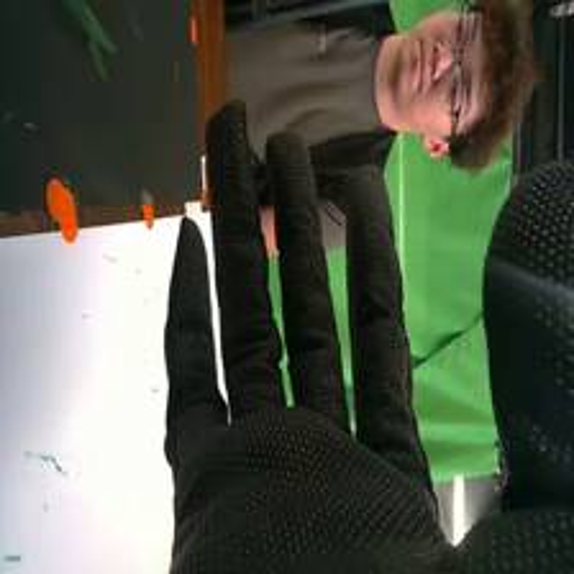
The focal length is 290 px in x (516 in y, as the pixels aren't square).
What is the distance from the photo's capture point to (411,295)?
1398 millimetres

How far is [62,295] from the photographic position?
166 mm

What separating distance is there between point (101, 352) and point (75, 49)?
0.109 meters

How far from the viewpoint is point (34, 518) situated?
0.483 feet

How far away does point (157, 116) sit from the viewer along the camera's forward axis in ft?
0.878

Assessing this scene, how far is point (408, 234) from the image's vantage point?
4.450ft

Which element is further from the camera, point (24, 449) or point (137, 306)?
point (137, 306)

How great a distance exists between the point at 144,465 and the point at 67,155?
0.143 meters

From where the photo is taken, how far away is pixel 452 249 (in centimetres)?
133.2

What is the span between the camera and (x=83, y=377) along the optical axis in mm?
179

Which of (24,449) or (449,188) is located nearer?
(24,449)

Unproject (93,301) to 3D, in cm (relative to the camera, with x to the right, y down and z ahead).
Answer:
(-12.9, 0.6, 18.8)

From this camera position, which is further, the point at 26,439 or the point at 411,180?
the point at 411,180

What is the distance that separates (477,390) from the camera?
1413 mm

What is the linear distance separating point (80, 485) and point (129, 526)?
54 mm

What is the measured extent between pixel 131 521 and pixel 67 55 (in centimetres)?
18.5

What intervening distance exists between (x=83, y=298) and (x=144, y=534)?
0.122 m

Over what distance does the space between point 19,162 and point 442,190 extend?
143.7 centimetres

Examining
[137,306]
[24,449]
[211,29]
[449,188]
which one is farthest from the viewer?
[449,188]

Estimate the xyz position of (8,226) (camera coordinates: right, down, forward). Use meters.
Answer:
(-0.135, -0.016, 0.139)

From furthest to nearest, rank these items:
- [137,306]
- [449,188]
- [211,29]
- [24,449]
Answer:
[449,188], [211,29], [137,306], [24,449]

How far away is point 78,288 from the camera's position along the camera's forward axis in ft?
0.580

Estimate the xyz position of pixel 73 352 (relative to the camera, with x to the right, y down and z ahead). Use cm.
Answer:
(-13.0, 2.3, 17.2)
